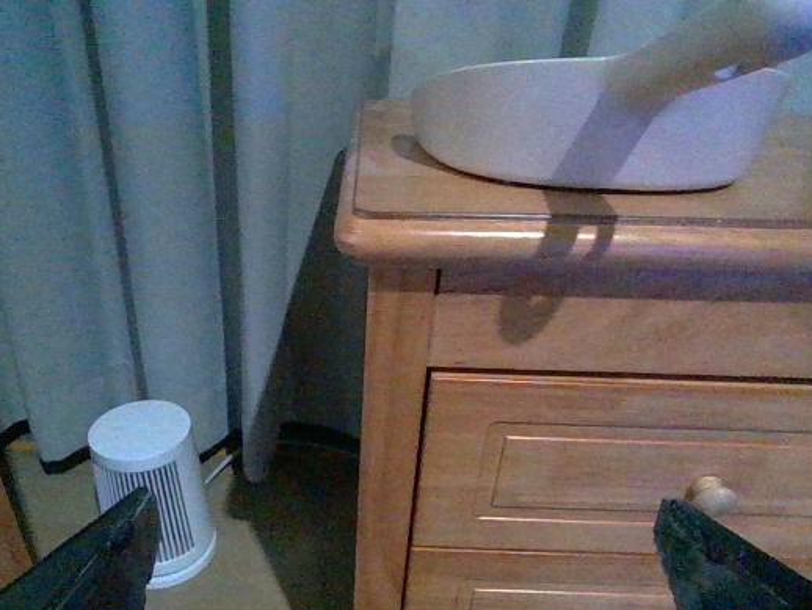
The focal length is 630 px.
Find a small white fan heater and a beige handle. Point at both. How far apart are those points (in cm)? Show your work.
Small white fan heater: pixel (140, 439), depth ≈ 69.5 cm
Beige handle: pixel (707, 494), depth ≈ 38.6 cm
Offset in the image plane ≈ 45.6 cm
Depth offset = 69.5 − 38.6 = 30.9 cm
Straight-line distance = √(offset in the image plane² + depth offset²) = √(45.6² + 30.9²) = 55.1 cm
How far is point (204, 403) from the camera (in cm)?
79.8
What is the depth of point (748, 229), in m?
0.305
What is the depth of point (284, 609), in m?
0.711
